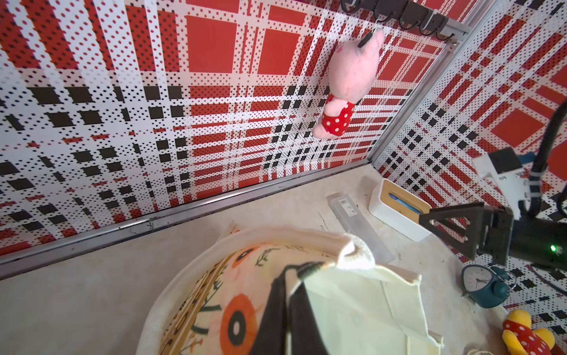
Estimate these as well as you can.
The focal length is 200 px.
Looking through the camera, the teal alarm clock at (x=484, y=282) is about 518 millimeters away.
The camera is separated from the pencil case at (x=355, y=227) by 591 millimeters.
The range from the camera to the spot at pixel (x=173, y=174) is 440 millimeters.
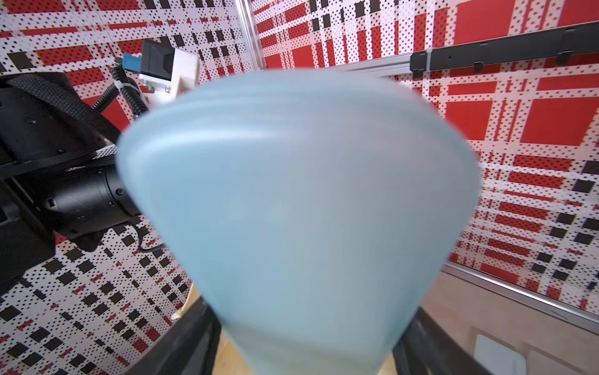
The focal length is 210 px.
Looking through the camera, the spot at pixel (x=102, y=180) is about 183 millimeters away.
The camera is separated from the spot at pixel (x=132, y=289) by 509 millimeters.
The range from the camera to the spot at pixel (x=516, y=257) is 460 millimeters.
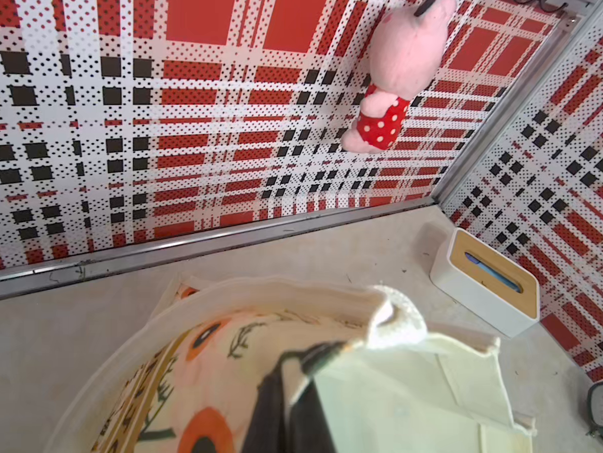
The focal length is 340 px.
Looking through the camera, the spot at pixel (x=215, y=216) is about 614 millimeters away.
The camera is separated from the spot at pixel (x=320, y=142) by 599 millimeters.
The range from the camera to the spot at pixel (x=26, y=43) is 284 millimeters.
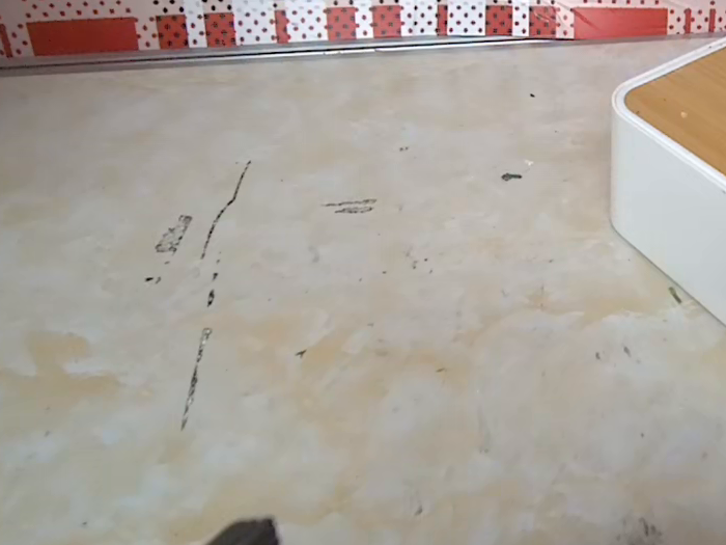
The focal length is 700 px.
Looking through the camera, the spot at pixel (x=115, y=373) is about 302 millimeters away.
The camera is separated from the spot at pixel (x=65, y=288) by 340 millimeters.
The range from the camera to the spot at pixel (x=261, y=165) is 380 millimeters.
